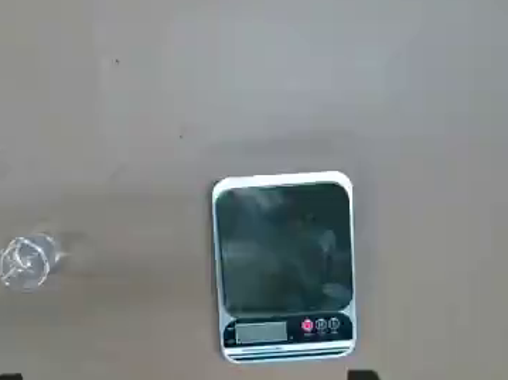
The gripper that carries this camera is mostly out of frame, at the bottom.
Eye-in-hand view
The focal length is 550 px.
How far away along the pointing direction is the scale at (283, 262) from the gripper fingertips (centimetres)?
41.7 cm
Align with the scale: left or right?
right
